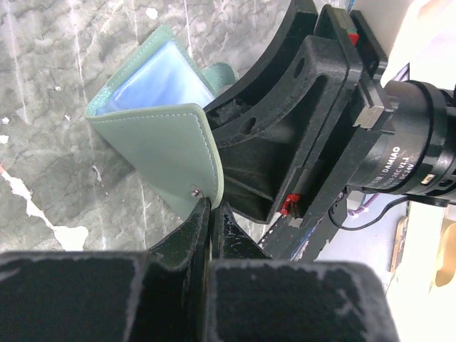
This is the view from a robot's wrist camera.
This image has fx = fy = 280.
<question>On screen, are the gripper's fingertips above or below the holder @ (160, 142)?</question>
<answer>below</answer>
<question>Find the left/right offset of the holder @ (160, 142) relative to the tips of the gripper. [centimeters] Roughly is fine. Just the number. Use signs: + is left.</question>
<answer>3</answer>
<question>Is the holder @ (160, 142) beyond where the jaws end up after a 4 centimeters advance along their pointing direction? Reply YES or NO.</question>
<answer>NO</answer>
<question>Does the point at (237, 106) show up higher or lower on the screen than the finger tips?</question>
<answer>higher</answer>
